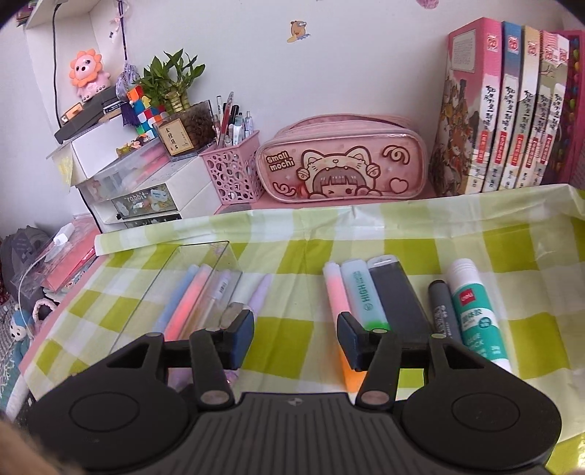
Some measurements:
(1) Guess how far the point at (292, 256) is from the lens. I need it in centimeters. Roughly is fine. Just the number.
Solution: 30
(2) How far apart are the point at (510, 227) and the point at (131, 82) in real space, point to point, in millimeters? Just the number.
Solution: 601
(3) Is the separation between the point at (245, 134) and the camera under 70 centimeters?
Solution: Yes.
